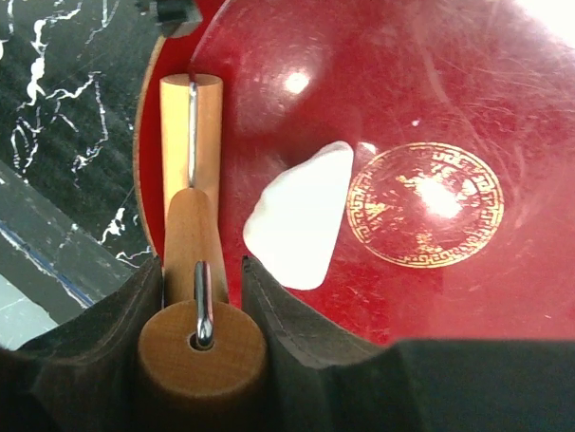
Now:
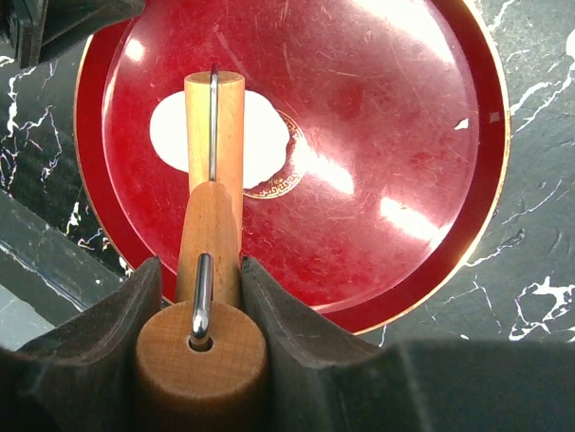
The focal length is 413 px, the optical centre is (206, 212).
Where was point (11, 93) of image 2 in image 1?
[37, 43]
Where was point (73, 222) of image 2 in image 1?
[113, 231]
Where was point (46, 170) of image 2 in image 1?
[82, 159]
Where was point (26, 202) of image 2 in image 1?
[47, 194]
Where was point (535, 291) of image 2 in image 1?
out of view
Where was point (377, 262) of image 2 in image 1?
hidden
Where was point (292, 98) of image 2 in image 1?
[517, 131]
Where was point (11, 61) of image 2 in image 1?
out of view
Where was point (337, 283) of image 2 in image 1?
hidden
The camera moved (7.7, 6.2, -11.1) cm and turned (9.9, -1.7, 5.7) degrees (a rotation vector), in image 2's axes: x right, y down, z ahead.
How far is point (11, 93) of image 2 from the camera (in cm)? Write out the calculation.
Same point in image 1: (37, 43)
Lens distortion: small
Corrected for the turn = (37, 43) rotated by (-9.9, 1.7, -5.7) degrees = (48, 138)
Shift in y = 138 - 93 = 45 px
Pixels from centre = 138 - 212 = -74 px
Depth = (focal length * move down - pixels from centre * move ahead) / shift = (413 * 6.2 - (-74) * (-11.1)) / 45 = (2560.6 - 821.4) / 45 = 1739.2 / 45 = 38.6 cm
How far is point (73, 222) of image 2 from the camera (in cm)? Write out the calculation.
Same point in image 1: (113, 231)
Lens distortion: small
Corrected for the turn = (113, 231) rotated by (-9.9, 1.7, -5.7) degrees = (130, 312)
Shift in y = 312 - 222 = 90 px
Pixels from centre = 312 - 212 = 100 px
Depth = (focal length * move down - pixels from centre * move ahead) / shift = (413 * 6.2 - 100 * (-11.1)) / 90 = (2560.6 - (-1110)) / 90 = 3670.6 / 90 = 40.8 cm
